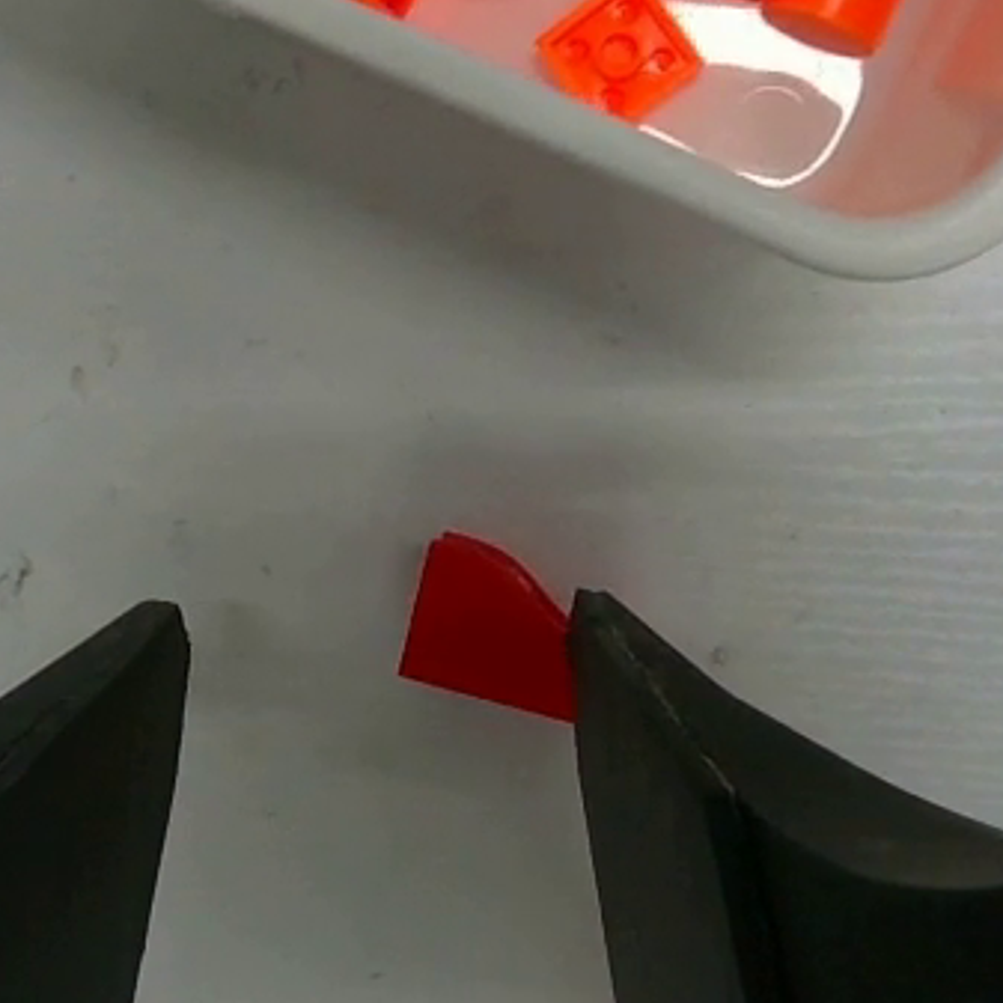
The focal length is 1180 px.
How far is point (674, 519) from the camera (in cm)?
16.4
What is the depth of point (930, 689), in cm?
16.0
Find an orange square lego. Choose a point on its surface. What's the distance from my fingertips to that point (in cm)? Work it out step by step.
Where the fingertips would meet: pixel (375, 622), depth ≈ 14.9 cm
Orange square lego: pixel (620, 52), depth ≈ 15.3 cm
Ahead = object depth − fingertip depth = 15.3 − 14.9 = 0.4 cm
Right of the fingertips ≈ 3.2 cm
Down from the fingertips ≈ -7.4 cm
Straight-line distance = √(ahead² + right² + down²) = √(0.4² + 3.2² + (-7.4)²) = 8.1 cm
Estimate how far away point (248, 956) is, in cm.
18.8
